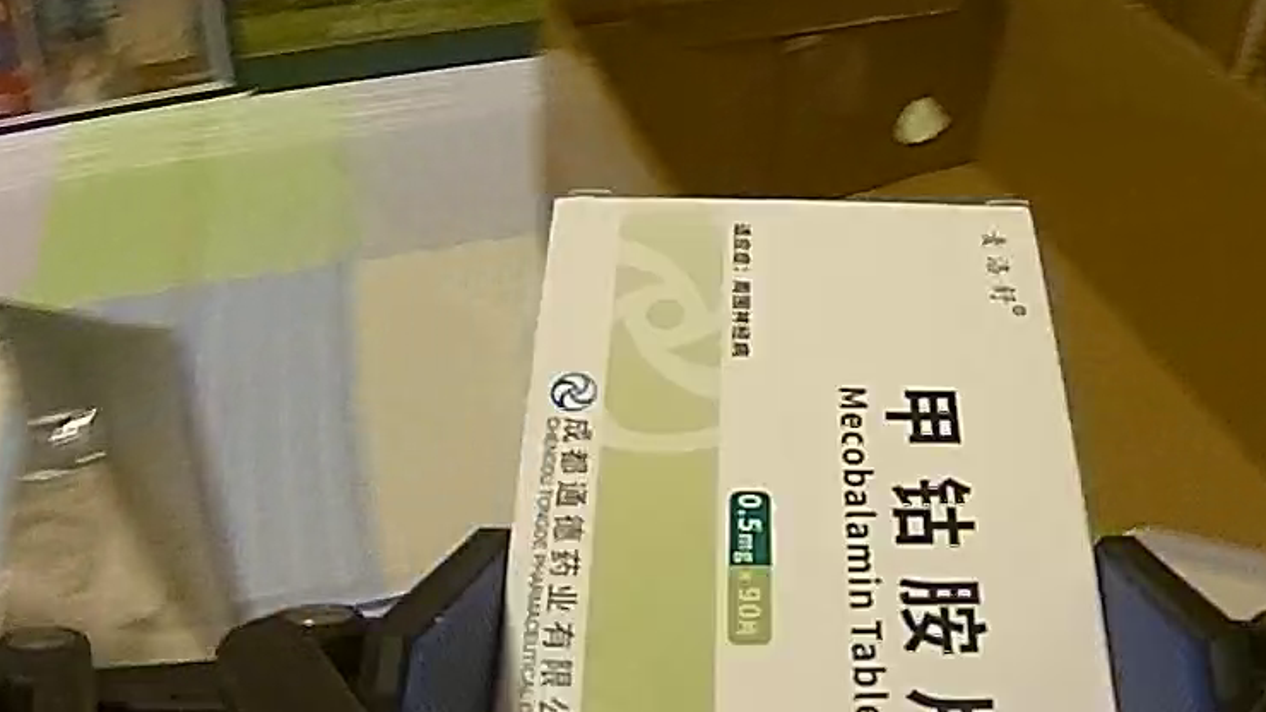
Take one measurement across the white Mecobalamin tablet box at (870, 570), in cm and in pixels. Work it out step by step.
Physical span ≈ 6.7 cm
Edge pixels: (510, 565), (1093, 574)
Span in the image = √((1093 − 510)² + (574 − 565)²) = 583 px
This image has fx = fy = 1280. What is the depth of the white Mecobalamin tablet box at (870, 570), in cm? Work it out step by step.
Distance from the camera = focal length × physical span / span in the image = 1280 × 6.7 / 583 = 14.7 cm
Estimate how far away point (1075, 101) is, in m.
0.526
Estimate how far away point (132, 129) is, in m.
0.570
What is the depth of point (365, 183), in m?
0.557
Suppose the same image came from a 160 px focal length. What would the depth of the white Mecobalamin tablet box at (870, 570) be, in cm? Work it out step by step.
Distance from the camera = focal length × physical span / span in the image = 160 × 6.7 / 583 = 1.8 cm
